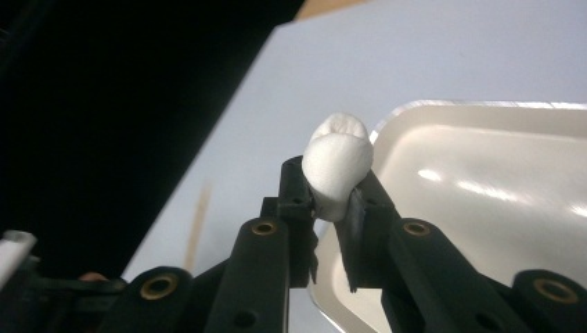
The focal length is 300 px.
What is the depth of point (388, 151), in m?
0.218
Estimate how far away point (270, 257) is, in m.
0.062
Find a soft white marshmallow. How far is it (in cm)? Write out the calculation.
Position in the image: (337, 161)
Endpoints: (306, 150), (360, 180)
Size in pixels = sqrt((360 - 306)^2 + (180 - 150)^2) = 62 px
True size ≈ 1.9 cm
Distance from the camera = focal length * true size / size in pixels = 300 * 1.9 / 62 = 9.2 cm
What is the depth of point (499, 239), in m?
0.150
